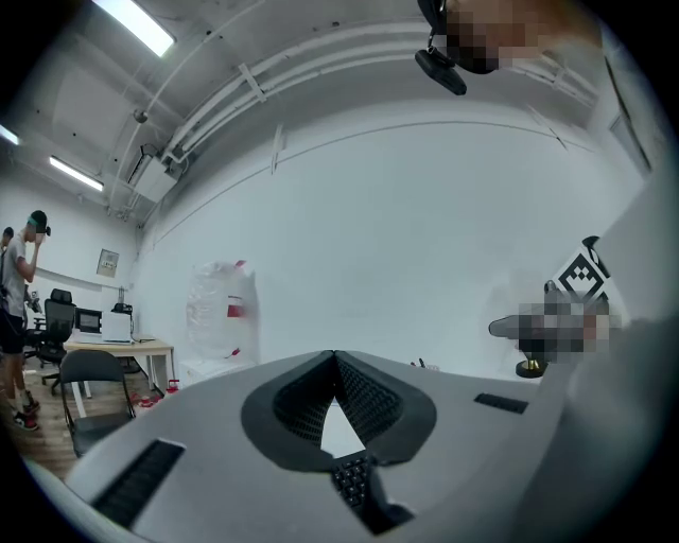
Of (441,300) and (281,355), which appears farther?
(281,355)

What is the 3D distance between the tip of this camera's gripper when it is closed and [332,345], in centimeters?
58.2

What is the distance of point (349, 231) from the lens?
0.73m

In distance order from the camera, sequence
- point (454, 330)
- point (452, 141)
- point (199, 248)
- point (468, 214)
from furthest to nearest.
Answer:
point (199, 248)
point (452, 141)
point (468, 214)
point (454, 330)

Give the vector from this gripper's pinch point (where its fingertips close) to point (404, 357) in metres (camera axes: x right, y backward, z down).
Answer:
(0.245, -0.429, 0.280)

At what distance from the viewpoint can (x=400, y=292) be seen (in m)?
0.60

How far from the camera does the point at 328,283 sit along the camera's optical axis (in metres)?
0.70

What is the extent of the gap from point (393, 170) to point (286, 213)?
63.4 centimetres

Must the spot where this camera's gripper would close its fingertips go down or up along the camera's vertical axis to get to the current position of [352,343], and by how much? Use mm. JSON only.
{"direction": "down", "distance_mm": 240}

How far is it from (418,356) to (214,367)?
0.84 m

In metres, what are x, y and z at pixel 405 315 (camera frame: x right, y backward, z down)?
(0.261, -0.579, 0.174)

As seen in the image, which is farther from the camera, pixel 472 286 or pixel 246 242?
pixel 246 242

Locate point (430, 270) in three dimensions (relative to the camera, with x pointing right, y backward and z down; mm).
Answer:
(368, -588, 1)

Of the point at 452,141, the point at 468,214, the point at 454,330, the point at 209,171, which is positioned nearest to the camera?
the point at 454,330

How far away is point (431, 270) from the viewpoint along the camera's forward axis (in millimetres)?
587

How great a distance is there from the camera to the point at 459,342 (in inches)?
19.39

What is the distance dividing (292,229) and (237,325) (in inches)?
22.25

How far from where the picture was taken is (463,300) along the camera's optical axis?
20.63 inches

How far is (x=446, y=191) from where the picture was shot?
63.3cm

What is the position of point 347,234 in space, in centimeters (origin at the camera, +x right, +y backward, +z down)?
(4.3, -73.0, -16.6)

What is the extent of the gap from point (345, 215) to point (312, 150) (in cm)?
65.0

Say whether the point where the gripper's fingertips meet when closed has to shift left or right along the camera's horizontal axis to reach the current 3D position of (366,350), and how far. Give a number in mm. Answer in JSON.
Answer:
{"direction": "right", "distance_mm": 104}

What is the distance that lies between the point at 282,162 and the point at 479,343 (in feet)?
5.06

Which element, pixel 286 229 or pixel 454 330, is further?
pixel 286 229

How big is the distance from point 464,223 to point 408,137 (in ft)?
2.12

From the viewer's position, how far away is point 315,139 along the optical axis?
3.183ft

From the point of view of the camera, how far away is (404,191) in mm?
695
